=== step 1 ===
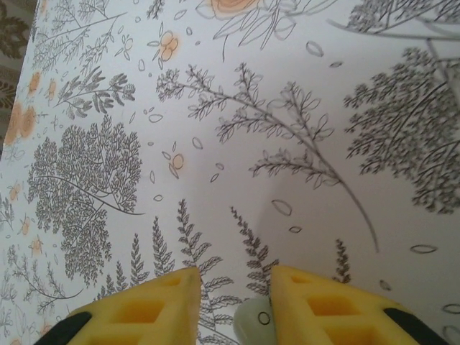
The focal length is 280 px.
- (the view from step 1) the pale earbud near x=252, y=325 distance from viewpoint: 3.8 inches
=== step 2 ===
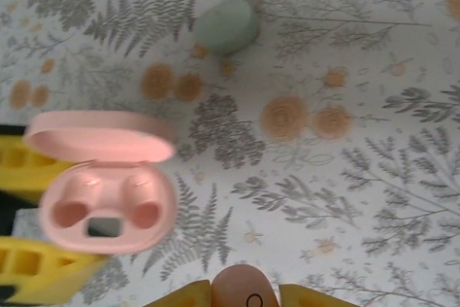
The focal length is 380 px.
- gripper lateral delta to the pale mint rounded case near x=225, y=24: 0.6 inches to the left
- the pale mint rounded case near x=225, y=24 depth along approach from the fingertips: 11.2 inches
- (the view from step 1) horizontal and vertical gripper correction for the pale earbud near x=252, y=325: 0.2 inches to the right, then 0.6 inches down
